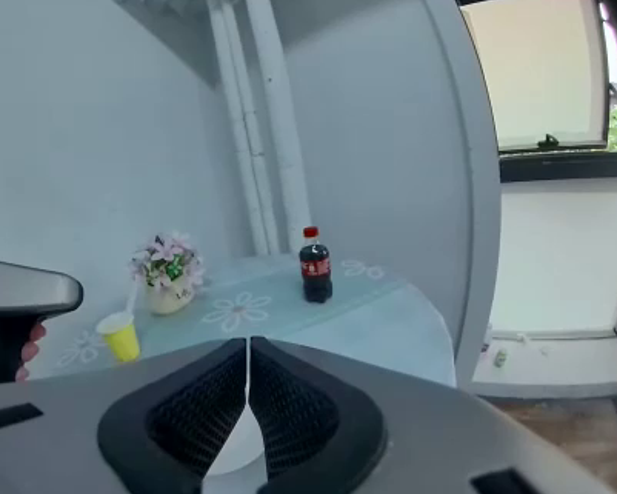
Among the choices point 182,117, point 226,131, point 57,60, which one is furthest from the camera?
point 226,131

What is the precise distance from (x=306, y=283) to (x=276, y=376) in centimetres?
40.8

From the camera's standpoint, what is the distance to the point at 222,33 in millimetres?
647

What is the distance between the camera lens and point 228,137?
0.98 metres

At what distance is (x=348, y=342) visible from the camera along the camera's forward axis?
37.9 centimetres

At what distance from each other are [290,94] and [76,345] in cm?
94.9

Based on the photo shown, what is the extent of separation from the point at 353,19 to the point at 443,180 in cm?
65.9

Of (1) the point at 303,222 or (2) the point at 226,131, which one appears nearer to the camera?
(1) the point at 303,222

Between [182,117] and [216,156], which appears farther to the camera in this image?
[216,156]

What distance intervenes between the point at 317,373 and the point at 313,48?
1.05m

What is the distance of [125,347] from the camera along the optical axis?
31.9 cm

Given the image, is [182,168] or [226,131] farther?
[226,131]

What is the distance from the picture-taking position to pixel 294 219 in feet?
2.61

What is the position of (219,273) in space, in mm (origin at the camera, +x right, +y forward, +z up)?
(-287, 718, -90)

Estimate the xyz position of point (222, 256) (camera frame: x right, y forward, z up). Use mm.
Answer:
(-430, 1116, -52)

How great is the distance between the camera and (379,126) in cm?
76.4

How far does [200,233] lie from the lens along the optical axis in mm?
991

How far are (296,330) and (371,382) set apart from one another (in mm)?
363

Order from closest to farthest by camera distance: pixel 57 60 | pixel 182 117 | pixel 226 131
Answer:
1. pixel 57 60
2. pixel 182 117
3. pixel 226 131

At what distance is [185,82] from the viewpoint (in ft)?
2.76

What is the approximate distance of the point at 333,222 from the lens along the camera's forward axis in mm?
936

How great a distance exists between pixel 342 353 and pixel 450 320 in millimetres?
745

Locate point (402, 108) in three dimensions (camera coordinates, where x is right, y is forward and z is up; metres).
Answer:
(0.337, 0.715, 0.454)
